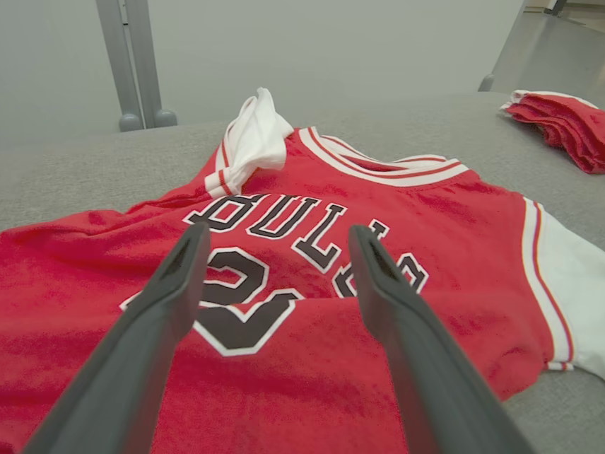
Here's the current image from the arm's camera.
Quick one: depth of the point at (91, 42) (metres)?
0.524 metres.

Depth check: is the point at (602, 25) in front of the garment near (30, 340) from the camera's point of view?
No.

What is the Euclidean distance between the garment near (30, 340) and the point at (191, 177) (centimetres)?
17.5 centimetres.

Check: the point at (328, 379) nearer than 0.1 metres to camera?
No.

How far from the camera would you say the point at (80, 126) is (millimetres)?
601 millimetres.

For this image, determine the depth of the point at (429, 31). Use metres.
0.841 metres.

